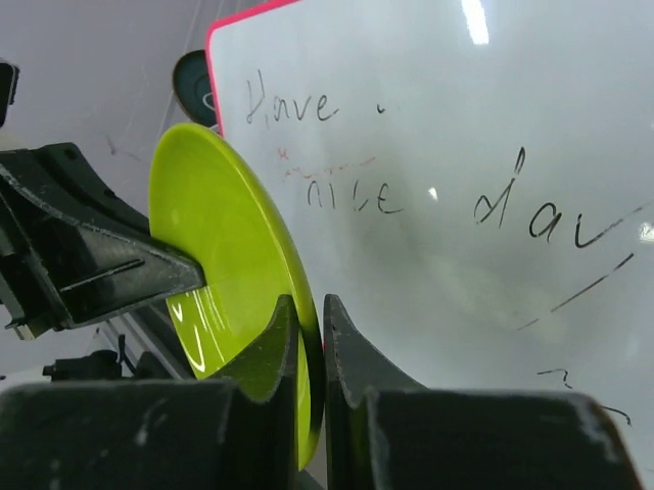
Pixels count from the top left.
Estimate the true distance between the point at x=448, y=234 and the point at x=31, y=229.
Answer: 22.9 cm
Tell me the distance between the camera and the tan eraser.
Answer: Not in frame
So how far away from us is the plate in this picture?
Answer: 20.7 cm
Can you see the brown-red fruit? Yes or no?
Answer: No
